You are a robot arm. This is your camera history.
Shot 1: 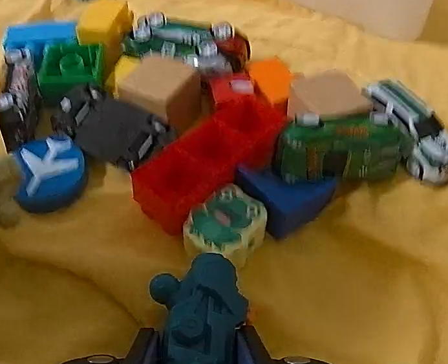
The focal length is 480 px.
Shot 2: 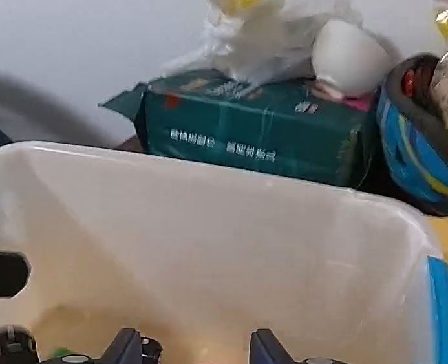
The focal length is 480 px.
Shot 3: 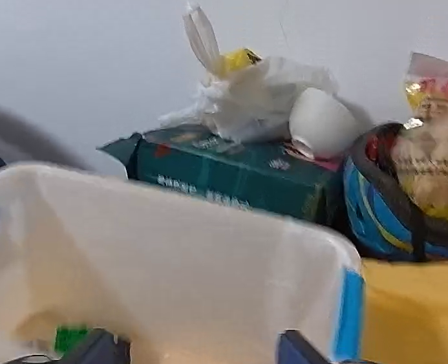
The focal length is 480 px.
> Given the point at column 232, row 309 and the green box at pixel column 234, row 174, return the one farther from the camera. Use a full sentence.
Of the pair the point at column 232, row 309 and the green box at pixel column 234, row 174, the one farther out is the green box at pixel column 234, row 174.
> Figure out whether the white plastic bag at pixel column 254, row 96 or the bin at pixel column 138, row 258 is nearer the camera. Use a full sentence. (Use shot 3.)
Between the bin at pixel column 138, row 258 and the white plastic bag at pixel column 254, row 96, the one closer to the camera is the bin.
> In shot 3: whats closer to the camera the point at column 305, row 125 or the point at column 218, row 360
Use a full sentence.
The point at column 305, row 125 and the point at column 218, row 360 differ in depth, and the closer of them is the point at column 218, row 360.
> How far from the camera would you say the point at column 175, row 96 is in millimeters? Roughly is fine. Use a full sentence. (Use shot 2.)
The image puts the point at column 175, row 96 at a depth of 529 millimetres.
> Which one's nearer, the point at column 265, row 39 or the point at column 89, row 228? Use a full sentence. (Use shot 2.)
Between the point at column 265, row 39 and the point at column 89, row 228, the one more in the foreground is the point at column 89, row 228.
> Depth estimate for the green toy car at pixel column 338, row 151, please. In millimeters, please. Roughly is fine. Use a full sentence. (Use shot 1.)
The green toy car at pixel column 338, row 151 is at a depth of 187 millimetres.
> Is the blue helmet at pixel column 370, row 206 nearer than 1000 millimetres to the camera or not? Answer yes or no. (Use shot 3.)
yes
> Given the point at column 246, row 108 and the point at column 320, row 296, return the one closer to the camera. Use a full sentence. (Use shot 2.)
Between the point at column 246, row 108 and the point at column 320, row 296, the lens is nearest to the point at column 320, row 296.
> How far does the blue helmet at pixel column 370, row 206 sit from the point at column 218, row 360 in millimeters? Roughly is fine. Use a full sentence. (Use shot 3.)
The straight-line distance between the point at column 218, row 360 and the blue helmet at pixel column 370, row 206 is 252 millimetres.
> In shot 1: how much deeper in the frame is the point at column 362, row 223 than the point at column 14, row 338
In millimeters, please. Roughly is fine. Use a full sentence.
The camera's distance to the point at column 362, row 223 is greater than its distance to the point at column 14, row 338 by 36 millimetres.
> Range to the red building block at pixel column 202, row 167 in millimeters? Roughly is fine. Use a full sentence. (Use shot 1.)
Relative to the camera, the red building block at pixel column 202, row 167 sits at a depth of 181 millimetres.
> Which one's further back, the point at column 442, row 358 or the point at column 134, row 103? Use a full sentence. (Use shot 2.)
Looking at the point at column 442, row 358 and the point at column 134, row 103, the one further back is the point at column 134, row 103.
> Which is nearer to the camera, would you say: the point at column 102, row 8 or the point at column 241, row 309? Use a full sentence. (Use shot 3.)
Between the point at column 241, row 309 and the point at column 102, row 8, the nearer to the camera turns out to be the point at column 241, row 309.
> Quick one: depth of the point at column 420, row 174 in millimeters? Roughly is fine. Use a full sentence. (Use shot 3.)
The point at column 420, row 174 appears at a camera distance of 471 millimetres.
